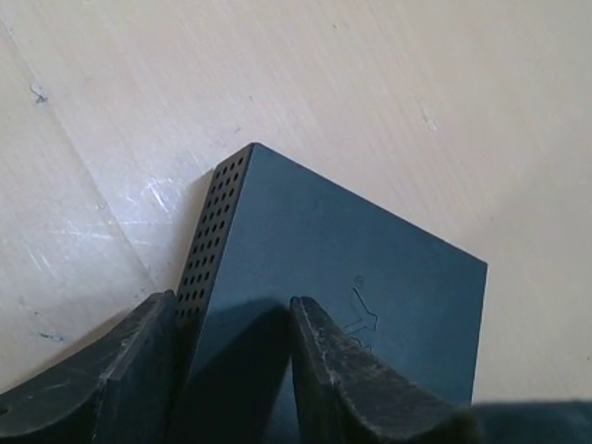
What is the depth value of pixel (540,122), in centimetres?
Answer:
Relative to the camera, pixel (540,122) sits at a depth of 27.7 cm.
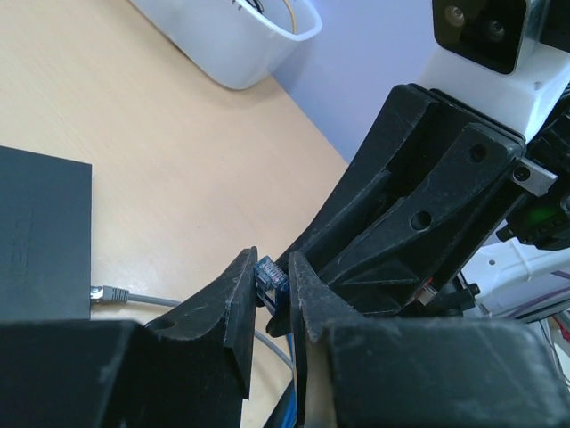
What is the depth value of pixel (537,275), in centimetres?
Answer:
Relative to the camera, pixel (537,275) sits at a depth of 40.5 cm.
